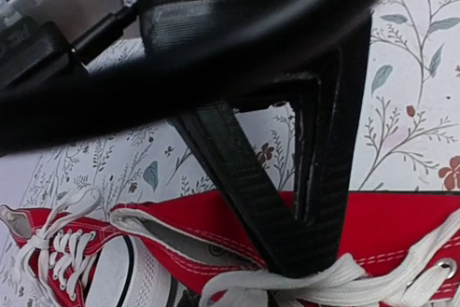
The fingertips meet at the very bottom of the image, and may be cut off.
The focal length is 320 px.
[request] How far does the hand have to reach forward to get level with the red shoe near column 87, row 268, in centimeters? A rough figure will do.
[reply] Roughly 8 centimeters ahead of the tips.
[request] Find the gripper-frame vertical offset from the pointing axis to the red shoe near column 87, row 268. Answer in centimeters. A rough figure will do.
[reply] Move the gripper 8 centimeters down.
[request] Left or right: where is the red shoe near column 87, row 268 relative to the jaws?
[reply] That's left.
